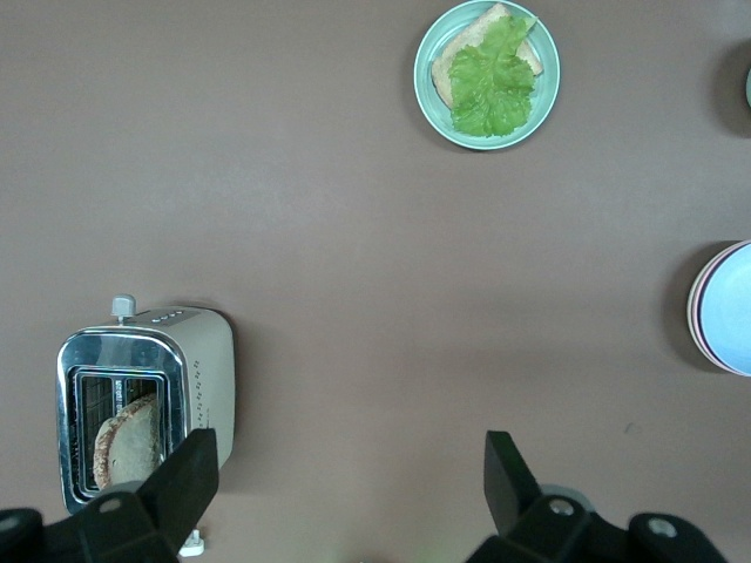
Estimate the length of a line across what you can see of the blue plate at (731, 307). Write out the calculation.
True size: about 14.4 cm
Opposite edges: (724, 258), (724, 363)
Apparent size = 363 - 258 = 105 px
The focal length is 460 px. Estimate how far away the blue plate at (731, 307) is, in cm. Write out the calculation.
Depth = focal length * true size / apparent size = 460 * 14.4 / 105 = 63.1 cm
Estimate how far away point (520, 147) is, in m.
0.643
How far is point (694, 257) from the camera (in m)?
0.655
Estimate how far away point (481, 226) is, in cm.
65.6
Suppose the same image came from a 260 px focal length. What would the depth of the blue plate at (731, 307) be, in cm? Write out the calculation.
Depth = focal length * true size / apparent size = 260 * 14.4 / 105 = 35.7 cm
